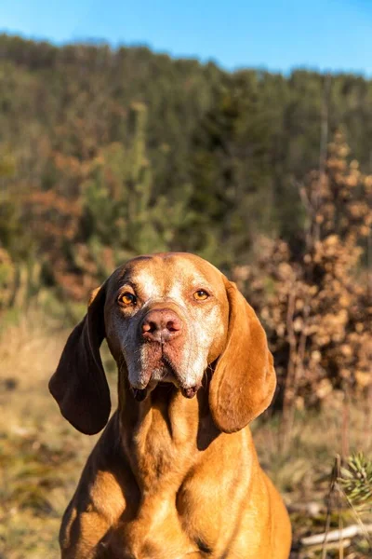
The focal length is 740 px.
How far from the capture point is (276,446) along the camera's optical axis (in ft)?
18.4

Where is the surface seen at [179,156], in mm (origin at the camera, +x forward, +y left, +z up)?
(46781, 380, 7750)

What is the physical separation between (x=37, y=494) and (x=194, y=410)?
2930mm

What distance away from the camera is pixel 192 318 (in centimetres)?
279

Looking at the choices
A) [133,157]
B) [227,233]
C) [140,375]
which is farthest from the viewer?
[227,233]

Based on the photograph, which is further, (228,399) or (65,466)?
(65,466)

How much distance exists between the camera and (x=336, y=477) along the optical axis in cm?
257

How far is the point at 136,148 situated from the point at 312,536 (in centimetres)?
1057

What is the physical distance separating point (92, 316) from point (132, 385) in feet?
1.63

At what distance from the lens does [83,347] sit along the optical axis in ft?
10.00

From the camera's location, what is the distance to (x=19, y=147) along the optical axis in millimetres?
42656

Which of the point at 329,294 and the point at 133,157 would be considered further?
the point at 133,157

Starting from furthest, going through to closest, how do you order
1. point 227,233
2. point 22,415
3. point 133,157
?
1. point 227,233
2. point 133,157
3. point 22,415

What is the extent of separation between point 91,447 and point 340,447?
6.87 ft

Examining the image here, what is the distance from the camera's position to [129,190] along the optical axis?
1369cm

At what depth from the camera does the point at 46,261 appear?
19406 mm

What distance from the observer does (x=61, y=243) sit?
20438 millimetres

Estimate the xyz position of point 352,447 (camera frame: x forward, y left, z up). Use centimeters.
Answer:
(550, -123, -124)

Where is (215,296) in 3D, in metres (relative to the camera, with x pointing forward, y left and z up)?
(2.93, -0.12, -0.07)

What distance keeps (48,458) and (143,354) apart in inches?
158

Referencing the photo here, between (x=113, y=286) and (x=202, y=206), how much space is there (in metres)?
27.2

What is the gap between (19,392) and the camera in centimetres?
849

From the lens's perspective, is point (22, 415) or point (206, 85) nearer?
point (22, 415)
